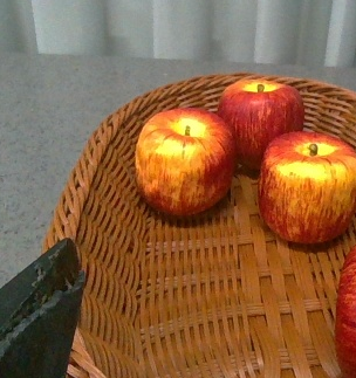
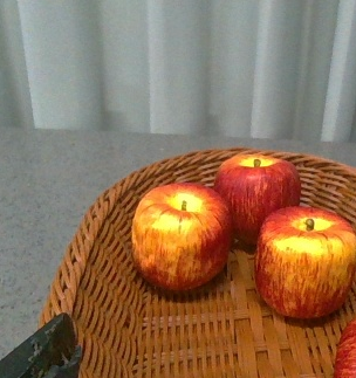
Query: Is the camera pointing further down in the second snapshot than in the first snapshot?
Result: no
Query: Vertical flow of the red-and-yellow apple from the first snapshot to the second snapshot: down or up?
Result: down
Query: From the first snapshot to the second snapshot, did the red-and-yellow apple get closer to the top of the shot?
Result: no
